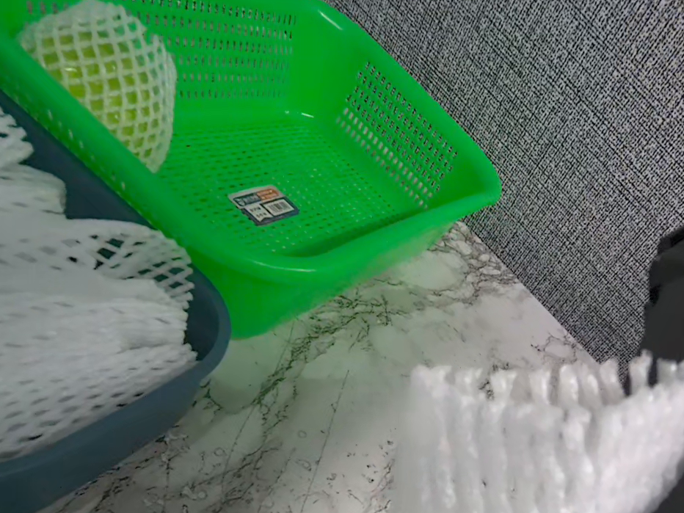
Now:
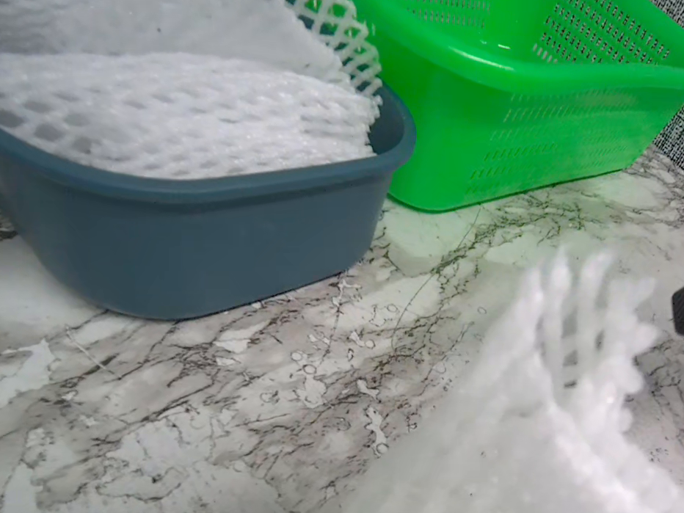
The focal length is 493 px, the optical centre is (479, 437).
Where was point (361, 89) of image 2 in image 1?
[173, 290]
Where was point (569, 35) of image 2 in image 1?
[371, 116]
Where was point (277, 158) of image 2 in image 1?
[104, 381]
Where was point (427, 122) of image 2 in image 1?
[239, 294]
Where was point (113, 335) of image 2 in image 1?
out of view
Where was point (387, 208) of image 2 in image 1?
hidden
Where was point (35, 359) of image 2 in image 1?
out of view
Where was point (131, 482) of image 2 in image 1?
out of view
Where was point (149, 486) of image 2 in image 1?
out of view
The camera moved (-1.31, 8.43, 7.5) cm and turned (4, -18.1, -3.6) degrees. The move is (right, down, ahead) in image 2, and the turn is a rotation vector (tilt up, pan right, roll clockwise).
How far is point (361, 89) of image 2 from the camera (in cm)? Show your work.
In image 1: (173, 290)
Lens distortion: small, but non-square pixels can throw off triangulation
Depth by eye: about 21.5 cm
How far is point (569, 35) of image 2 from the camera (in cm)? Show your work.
In image 1: (371, 116)
Lens distortion: small, but non-square pixels can throw off triangulation
Depth by eye: about 48.8 cm
